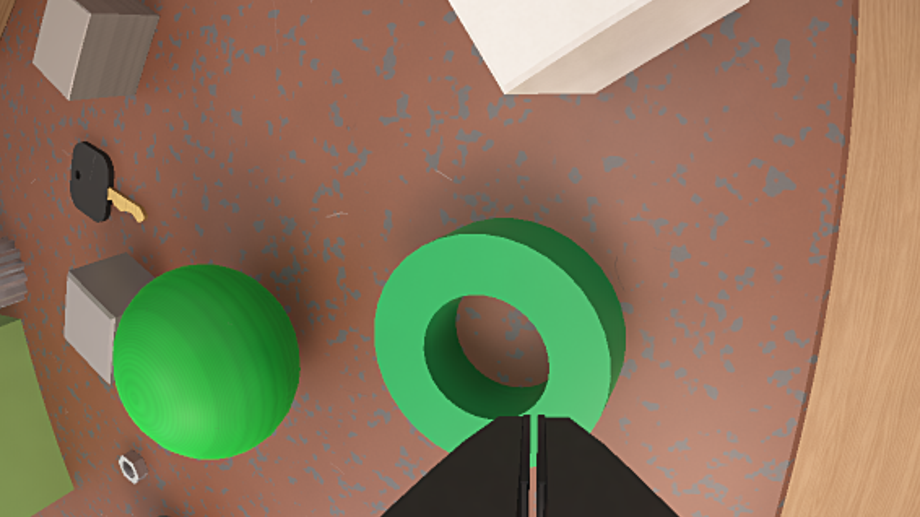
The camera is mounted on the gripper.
With respect to the fingers, the key is located on the left.
The cube seen at <101, 308> lies to the gripper's left.
To center on the spot at <202, 283>, the arm must translate left.
Given the nut and the cube seen at <93, 39>, the closer one to the gripper is the cube.
